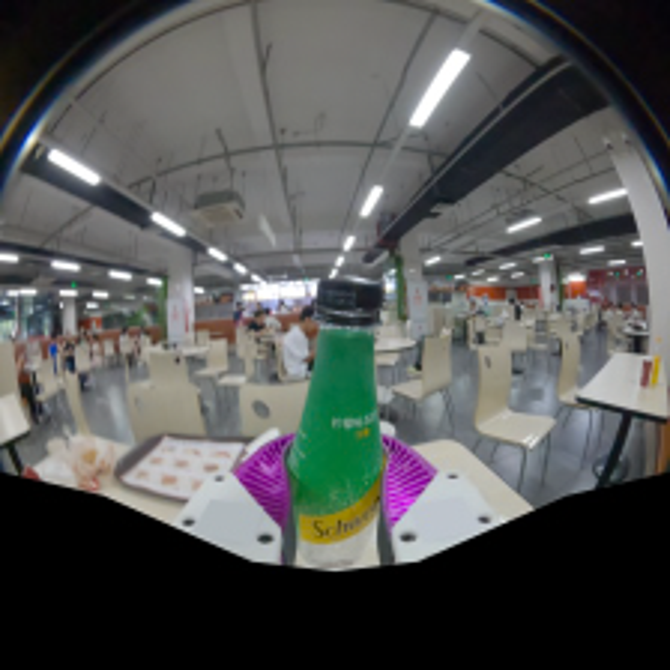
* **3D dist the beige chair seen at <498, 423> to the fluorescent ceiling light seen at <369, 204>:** 364.3 cm.
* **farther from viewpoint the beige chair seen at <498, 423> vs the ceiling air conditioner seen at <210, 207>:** The ceiling air conditioner.
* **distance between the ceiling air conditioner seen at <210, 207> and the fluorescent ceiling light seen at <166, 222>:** 84.2 cm.
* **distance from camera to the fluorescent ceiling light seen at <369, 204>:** 375.6 cm.
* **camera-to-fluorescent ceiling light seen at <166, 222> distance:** 334.3 cm.
